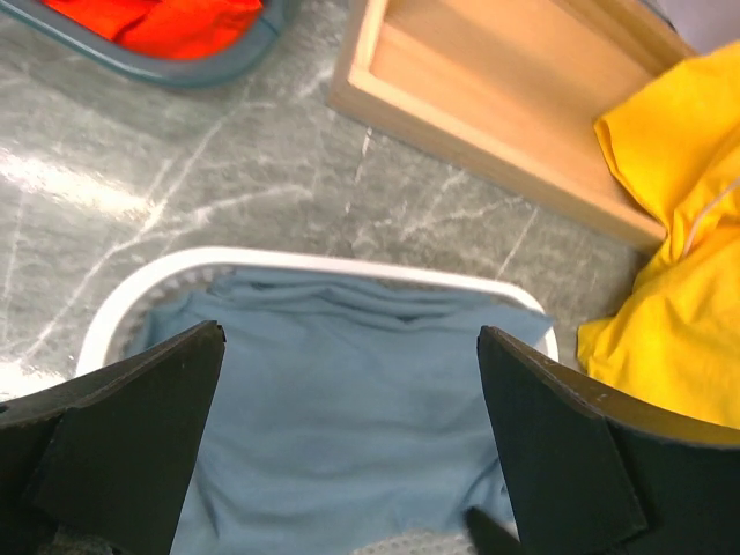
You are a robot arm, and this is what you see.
Does moving the gripper forward 40 centimeters result in the fingertips stopping short of the orange garment at pixel (174, 29)? Answer: no
In image coordinates, is the end effector's position right of the teal basket at pixel (212, 69)? Answer: yes
Is the orange garment at pixel (174, 29) positioned left of the gripper? Answer: yes
